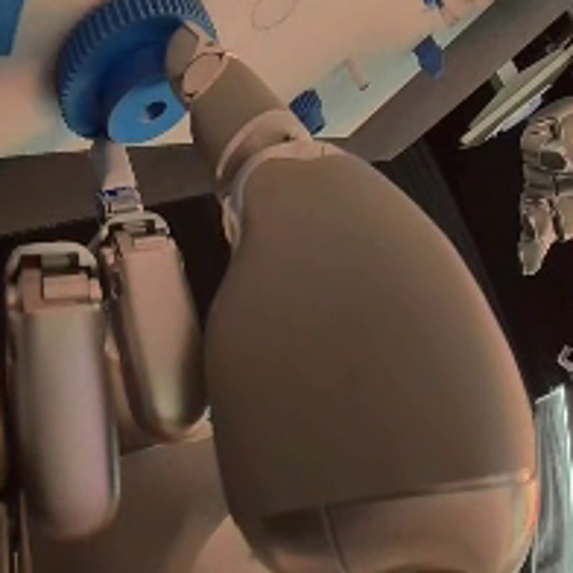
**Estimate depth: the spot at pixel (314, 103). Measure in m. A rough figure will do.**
0.24 m

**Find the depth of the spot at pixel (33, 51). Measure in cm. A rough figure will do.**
9 cm

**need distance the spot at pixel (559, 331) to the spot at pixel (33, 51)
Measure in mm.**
3118 mm

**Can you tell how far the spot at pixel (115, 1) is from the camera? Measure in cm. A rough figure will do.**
9 cm

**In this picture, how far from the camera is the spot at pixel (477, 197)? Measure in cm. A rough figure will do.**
272 cm

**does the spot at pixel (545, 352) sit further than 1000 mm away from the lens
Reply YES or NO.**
YES

